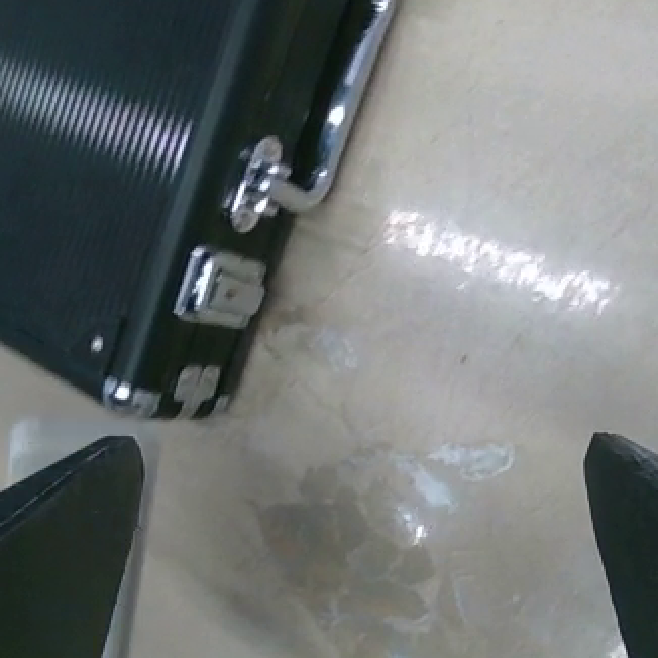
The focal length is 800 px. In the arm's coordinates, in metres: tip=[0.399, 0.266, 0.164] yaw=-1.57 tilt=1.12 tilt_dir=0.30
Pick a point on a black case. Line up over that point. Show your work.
Black case: at (160, 31)
Spot straight below the gripper: (576, 467)
Offset right in the picture: about -0.133 m
Offset up in the picture: about 0.164 m
Picture right, in the arm's axes = (cos(yaw), sin(yaw)) = (cos(-1.57), sin(-1.57)) = (0.001, -1.000)
Picture up, in the arm's axes = (-sin(yaw), cos(yaw)) = (1.000, 0.001)
Move = offset right * picture right + offset up * picture up = -0.133 * (0.001, -1.000) + 0.164 * (1.000, 0.001) = (0.164, 0.133) m
Target = tip + move = (0.399, 0.266) + (0.164, 0.133) = (0.563, 0.399) m
Length of the move = sqrt(0.164^2 + 0.133^2) = 0.211 m
Lined up to begin with (within 0.02 m)? 0.211 >= 0.02, so no
